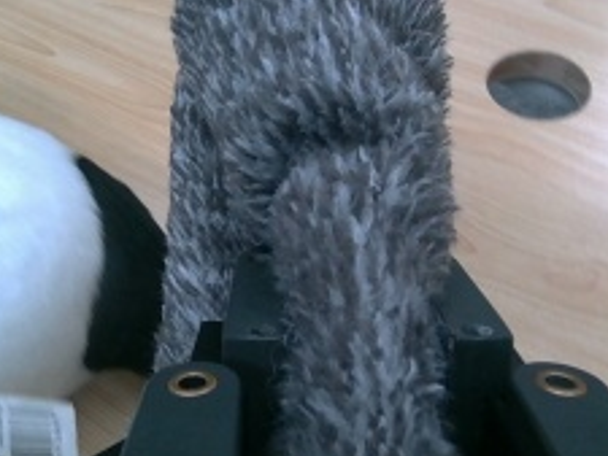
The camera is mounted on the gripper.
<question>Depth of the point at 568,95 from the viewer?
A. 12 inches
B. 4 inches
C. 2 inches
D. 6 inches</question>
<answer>A. 12 inches</answer>
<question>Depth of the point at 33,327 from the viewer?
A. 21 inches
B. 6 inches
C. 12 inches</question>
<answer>B. 6 inches</answer>
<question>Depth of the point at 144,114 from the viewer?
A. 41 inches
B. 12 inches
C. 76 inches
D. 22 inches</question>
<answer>B. 12 inches</answer>
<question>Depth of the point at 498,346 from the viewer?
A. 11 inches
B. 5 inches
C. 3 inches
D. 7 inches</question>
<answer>C. 3 inches</answer>
